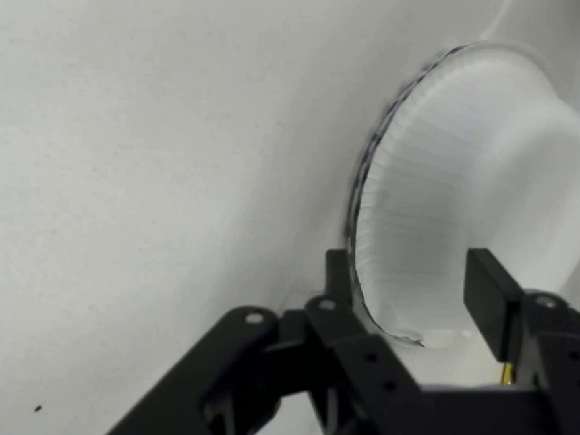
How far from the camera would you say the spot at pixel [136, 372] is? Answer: 17.0cm
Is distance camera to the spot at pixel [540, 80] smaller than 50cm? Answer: yes
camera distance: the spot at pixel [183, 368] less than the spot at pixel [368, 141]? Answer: yes
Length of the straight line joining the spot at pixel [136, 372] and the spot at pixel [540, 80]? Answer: 22.1cm
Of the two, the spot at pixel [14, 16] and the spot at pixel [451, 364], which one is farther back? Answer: the spot at pixel [451, 364]
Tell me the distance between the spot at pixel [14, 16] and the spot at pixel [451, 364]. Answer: 27.3cm
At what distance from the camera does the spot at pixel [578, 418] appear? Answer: 7.4cm
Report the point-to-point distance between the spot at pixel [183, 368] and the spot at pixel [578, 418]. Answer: 7.3cm
